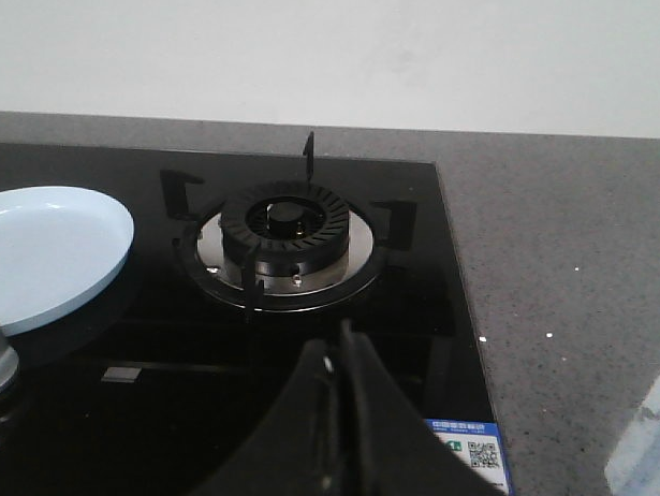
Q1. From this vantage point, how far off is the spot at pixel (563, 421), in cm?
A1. 33.7 cm.

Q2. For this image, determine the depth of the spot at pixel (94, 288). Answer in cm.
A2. The camera is 38.2 cm from the spot at pixel (94, 288).

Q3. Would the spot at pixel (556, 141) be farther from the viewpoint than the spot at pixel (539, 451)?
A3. yes

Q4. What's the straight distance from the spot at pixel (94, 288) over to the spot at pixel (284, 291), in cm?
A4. Close to 13.6 cm.

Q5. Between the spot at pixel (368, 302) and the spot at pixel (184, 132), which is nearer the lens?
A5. Going with the spot at pixel (368, 302).

